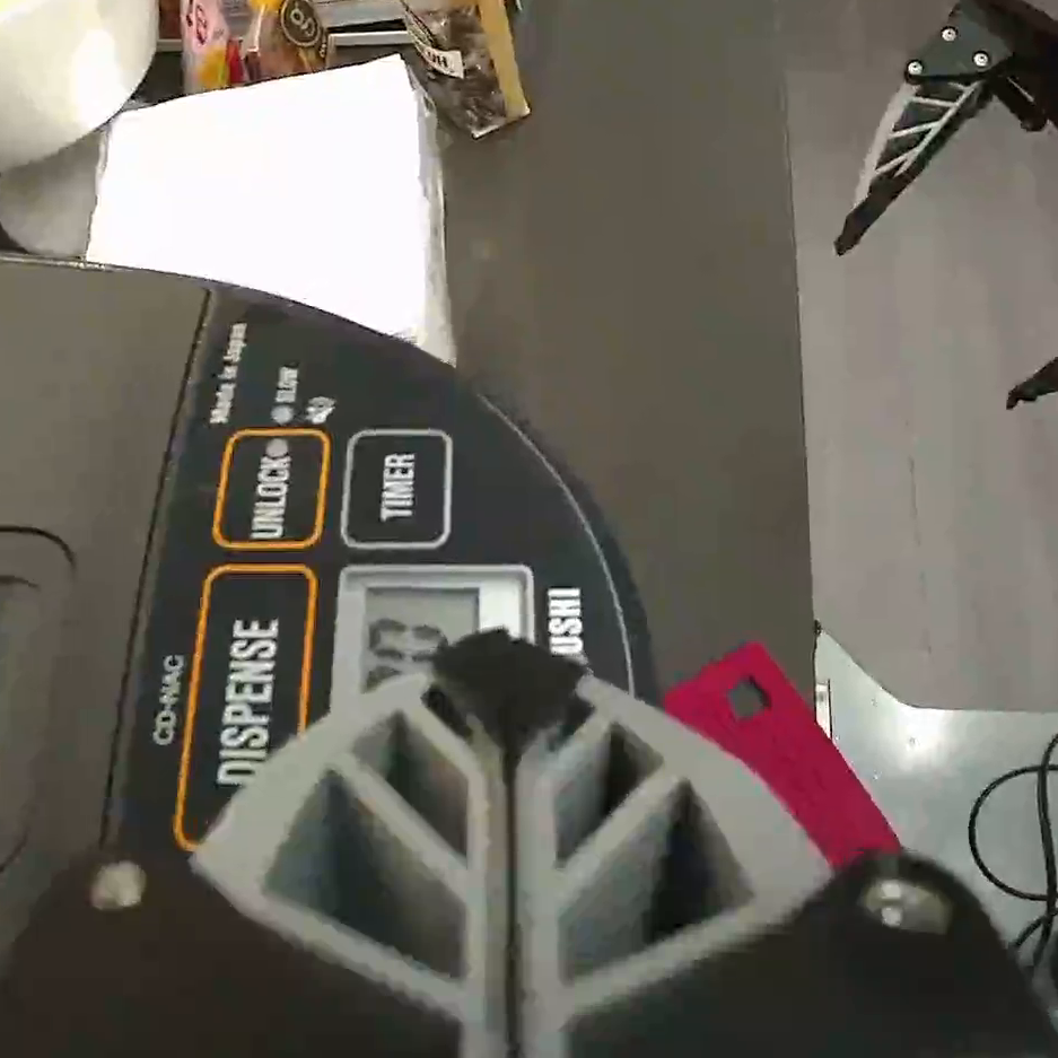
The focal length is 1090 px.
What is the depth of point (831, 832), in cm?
43.7
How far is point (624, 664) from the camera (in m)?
0.169
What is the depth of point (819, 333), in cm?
154.8
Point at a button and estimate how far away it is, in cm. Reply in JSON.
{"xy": [394, 501], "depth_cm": 18.2}
